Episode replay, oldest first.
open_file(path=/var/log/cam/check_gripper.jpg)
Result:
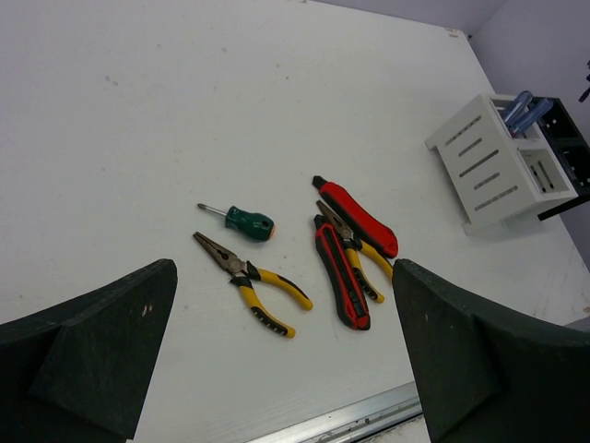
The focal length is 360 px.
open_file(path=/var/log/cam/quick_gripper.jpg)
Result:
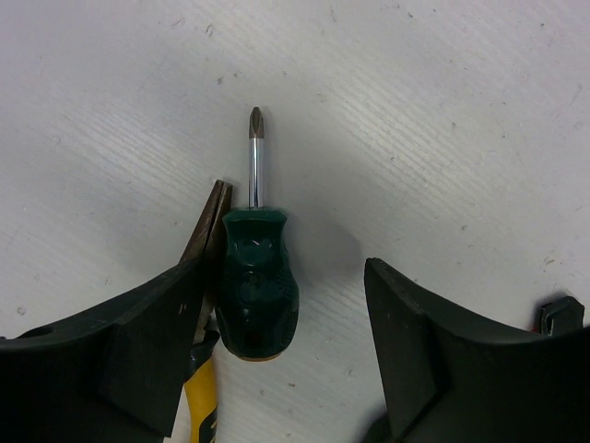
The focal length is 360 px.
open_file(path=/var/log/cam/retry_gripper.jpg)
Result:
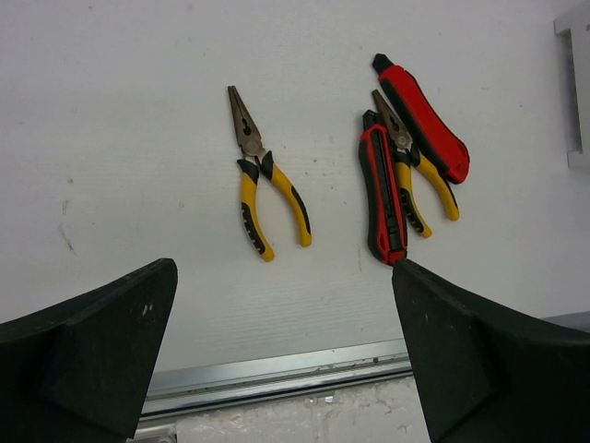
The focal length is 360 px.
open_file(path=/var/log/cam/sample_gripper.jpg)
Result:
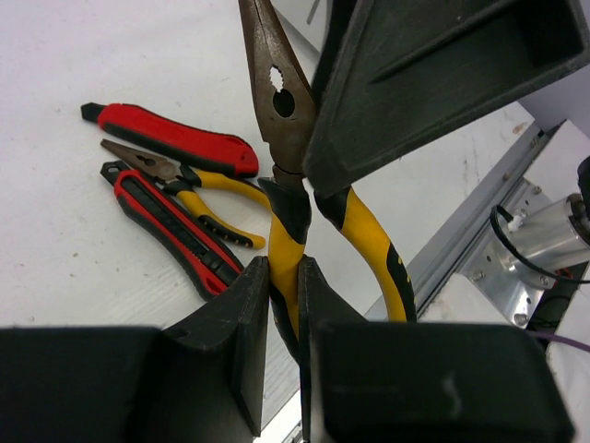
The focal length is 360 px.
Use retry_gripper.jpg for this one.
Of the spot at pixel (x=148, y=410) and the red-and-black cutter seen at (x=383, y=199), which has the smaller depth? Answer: The spot at pixel (x=148, y=410)
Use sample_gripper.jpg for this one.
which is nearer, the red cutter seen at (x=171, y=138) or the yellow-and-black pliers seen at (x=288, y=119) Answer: The yellow-and-black pliers
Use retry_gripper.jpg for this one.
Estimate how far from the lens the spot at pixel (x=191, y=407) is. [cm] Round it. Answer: ~31 centimetres
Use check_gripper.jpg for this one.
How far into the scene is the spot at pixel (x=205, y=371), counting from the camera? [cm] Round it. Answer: ~37 centimetres
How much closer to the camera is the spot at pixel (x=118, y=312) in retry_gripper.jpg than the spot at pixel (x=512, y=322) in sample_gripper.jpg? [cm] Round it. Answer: 26 centimetres
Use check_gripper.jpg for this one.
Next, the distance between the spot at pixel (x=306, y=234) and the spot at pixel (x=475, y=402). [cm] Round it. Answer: ~40 centimetres
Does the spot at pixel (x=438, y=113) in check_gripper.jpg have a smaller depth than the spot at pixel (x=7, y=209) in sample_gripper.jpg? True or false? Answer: False
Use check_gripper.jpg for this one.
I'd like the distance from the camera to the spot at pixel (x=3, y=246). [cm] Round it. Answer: ~35 centimetres
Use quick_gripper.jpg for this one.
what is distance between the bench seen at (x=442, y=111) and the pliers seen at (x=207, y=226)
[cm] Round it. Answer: ~11 centimetres
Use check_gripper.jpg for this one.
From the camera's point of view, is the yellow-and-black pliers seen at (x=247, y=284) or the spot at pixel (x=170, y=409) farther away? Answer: The yellow-and-black pliers seen at (x=247, y=284)
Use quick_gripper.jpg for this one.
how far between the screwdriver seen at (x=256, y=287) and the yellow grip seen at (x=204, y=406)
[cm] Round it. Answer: ~7 centimetres
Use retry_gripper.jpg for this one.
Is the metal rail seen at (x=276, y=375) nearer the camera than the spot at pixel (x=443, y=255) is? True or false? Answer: True
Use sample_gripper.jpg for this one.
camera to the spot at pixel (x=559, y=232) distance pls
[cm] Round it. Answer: ~36 centimetres
